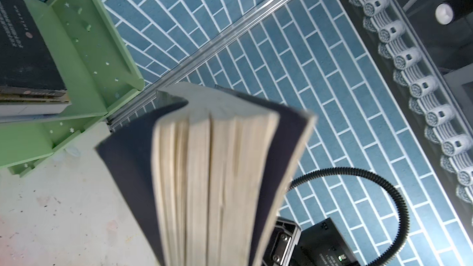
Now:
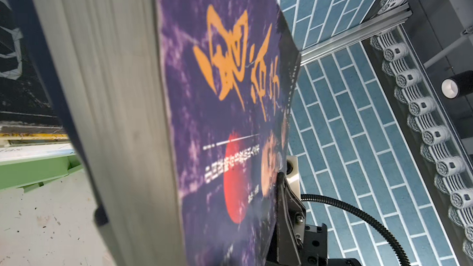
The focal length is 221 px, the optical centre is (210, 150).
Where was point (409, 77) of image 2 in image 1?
[377, 3]
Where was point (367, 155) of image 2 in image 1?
[342, 91]
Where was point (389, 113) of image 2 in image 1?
[359, 45]
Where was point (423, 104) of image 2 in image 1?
[392, 30]
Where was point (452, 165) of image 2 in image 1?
[425, 85]
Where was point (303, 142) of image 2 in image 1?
[279, 91]
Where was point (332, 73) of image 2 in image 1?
[300, 16]
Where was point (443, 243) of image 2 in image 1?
[421, 162]
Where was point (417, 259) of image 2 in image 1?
[398, 181]
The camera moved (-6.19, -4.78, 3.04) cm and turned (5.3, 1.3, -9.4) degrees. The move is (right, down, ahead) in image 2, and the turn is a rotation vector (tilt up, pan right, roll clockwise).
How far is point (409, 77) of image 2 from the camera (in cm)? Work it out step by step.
Same point in image 1: (377, 3)
Lens distortion: small, but non-square pixels can throw off triangulation
Depth by eye ≈ 61.2 cm
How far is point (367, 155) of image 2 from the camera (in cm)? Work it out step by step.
Same point in image 1: (342, 91)
Lens distortion: small
Without the rotation = (342, 91) rotated by (-5.3, -1.3, 9.4) degrees = (339, 134)
Parallax in x = 339 - 367 = -28 px
Pixels from centre = 339 - 210 = 129 px
Depth = (focal length × move right - pixels from centre × move ahead) / parallax = (221 × (-6.19) - 129 × 3.04) / (-28) = (-1367.99 - 392.16) / (-28) = -1760.15 / (-28) = 62.9 cm
